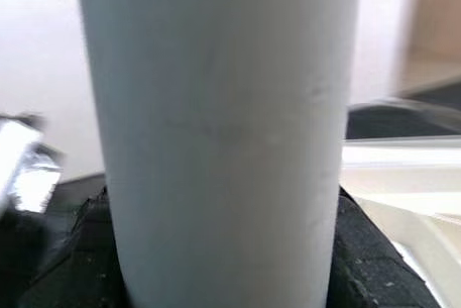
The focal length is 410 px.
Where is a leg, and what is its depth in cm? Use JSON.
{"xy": [217, 110], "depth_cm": 5.2}
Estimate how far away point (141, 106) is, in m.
0.054
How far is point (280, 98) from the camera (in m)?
0.053
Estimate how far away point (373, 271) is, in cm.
6.1
